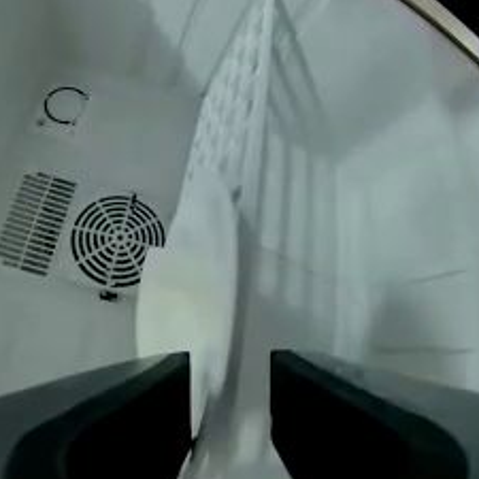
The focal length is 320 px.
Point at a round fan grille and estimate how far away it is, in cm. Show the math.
Location: (116, 237)
Edges: (81, 270), (152, 210)
Apparent size = √((152 − 81)² + (270 − 210)²) = 93 px
Physical size ≈ 8.4 cm
Depth = focal length × physical size / apparent size = 320 × 8.4 / 93 = 28.9 cm
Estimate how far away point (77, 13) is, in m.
0.259
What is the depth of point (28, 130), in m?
0.279
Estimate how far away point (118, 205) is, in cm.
28.9
